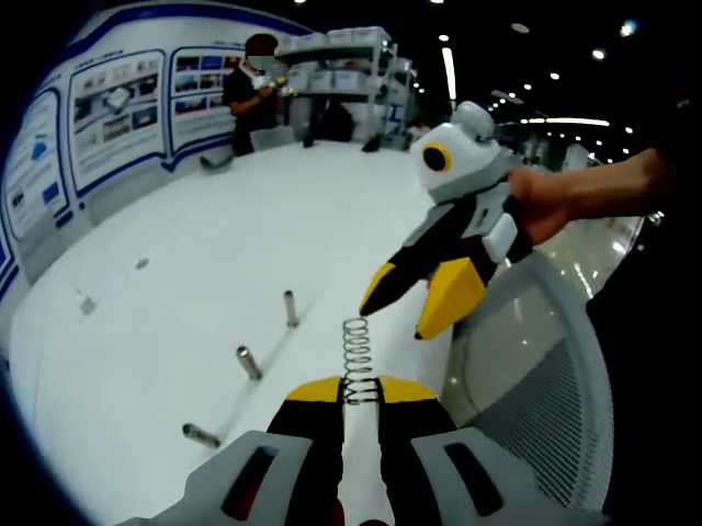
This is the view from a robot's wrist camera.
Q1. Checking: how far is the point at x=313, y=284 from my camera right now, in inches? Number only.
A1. 14.4

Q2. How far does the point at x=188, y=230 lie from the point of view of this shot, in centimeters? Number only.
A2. 46.7

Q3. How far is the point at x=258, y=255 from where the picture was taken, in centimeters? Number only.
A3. 41.2

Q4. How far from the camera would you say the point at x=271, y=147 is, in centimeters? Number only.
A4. 137.2

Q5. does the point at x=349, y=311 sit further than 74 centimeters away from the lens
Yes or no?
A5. no

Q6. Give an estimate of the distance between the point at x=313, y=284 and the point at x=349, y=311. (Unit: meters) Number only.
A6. 0.079

